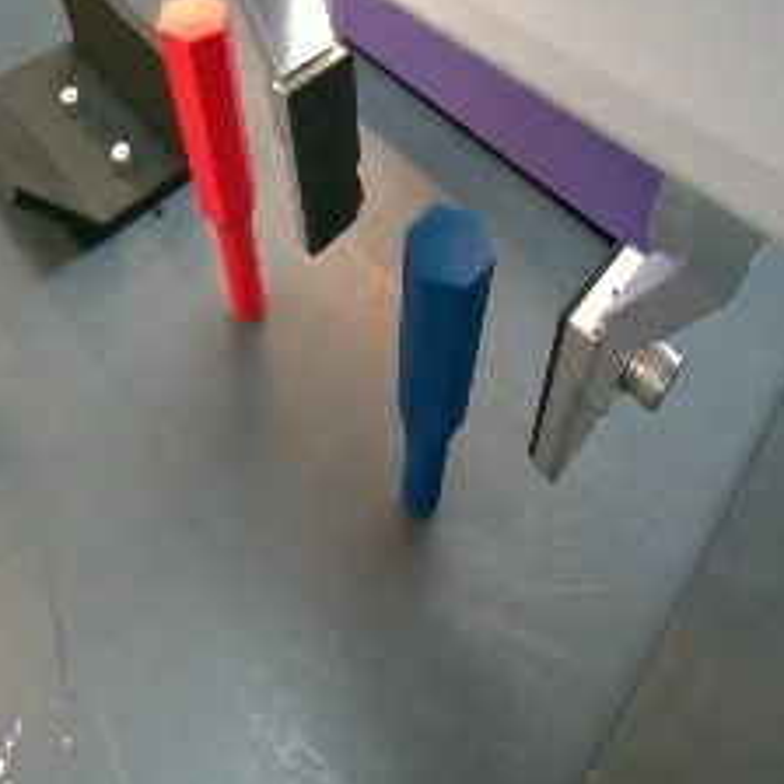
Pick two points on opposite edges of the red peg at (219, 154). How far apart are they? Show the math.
Physical size ≈ 1.9 cm
Endpoints: (191, 159), (246, 151)
Apparent size = sqrt((246 - 191)^2 + (159 - 151)^2) = 56 px
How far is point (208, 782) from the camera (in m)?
0.17
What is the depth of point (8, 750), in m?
0.17
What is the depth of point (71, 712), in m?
0.18
